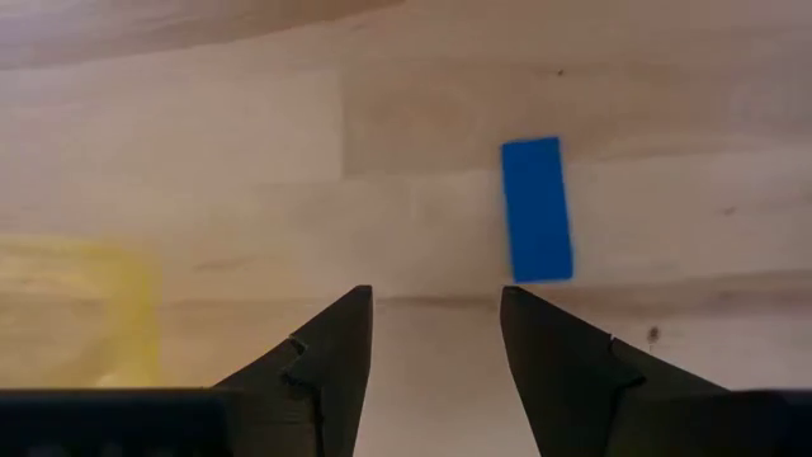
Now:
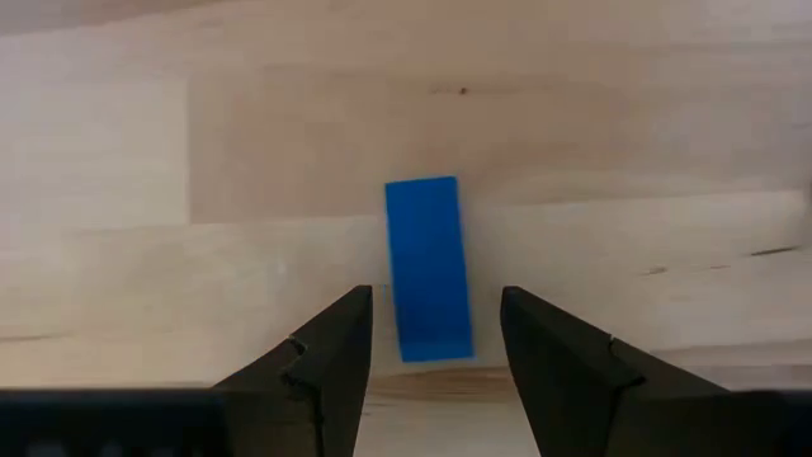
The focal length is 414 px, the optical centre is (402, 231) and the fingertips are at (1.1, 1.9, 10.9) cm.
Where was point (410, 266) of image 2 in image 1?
[520, 209]
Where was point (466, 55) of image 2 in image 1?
[564, 44]
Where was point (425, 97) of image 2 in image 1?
[531, 78]
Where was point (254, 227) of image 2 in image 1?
[393, 181]
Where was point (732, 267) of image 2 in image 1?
[788, 208]
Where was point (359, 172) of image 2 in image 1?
[478, 137]
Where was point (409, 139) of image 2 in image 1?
[519, 110]
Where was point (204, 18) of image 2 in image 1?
[357, 23]
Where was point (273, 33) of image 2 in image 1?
[409, 32]
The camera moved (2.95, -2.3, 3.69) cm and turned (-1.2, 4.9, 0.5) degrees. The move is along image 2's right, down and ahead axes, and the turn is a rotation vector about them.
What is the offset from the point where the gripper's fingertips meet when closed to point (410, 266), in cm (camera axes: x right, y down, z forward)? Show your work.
Match in image 1: (520, 209)
Lens distortion: small
With the camera's turn undone = (520, 209) rotated by (1.2, -4.9, -0.5) degrees = (482, 200)
Parallax in x = 482 - 410 = 72 px
Pixels from centre = 482 - 402 = 80 px
Depth = (focal length · move right - pixels from centre · move ahead) / parallax = (414 · 2.95 - 80 · 3.69) / 72 = (1221.3 - 295.2) / 72 = 926.1 / 72 = 12.9 cm
Right of the camera = (x - centre x) · depth / focal length = (410 - 402) · 12.9 / 414 = 0.2 cm
Down from the camera = (y - centre y) · depth / focal length = (266 - 231) · 12.9 / 414 = 1.1 cm
From the fingertips = (right, down, depth) - fingertips = (0.2, 1.1, 12.9) - (1.1, 1.9, 10.9) = (-0.9, -0.8, 2.0) cm
Between the fingers? no
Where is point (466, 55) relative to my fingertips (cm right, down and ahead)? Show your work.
Match in image 1: (564, 44)
Lens distortion: small
With the camera's turn undone = (564, 44) rotated by (1.2, -4.9, -0.5) degrees = (524, 38)
Parallax in x = 524 - 466 = 58 px
Pixels from centre = 524 - 402 = 122 px
Depth = (focal length · move right - pixels from centre · move ahead) / parallax = (414 · 2.95 - 122 · 3.69) / 58 = (1221.3 - 450.18) / 58 = 771.12 / 58 = 13.3 cm
Right of the camera = (x - centre x) · depth / focal length = (466 - 402) · 13.3 / 414 = 2.1 cm
Down from the camera = (y - centre y) · depth / focal length = (55 - 231) · 13.3 / 414 = -5.7 cm
From the fingertips = (right, down, depth) - fingertips = (2.1, -5.7, 13.3) - (1.1, 1.9, 10.9) = (1.0, -7.6, 2.4) cm
Between the fingers? no
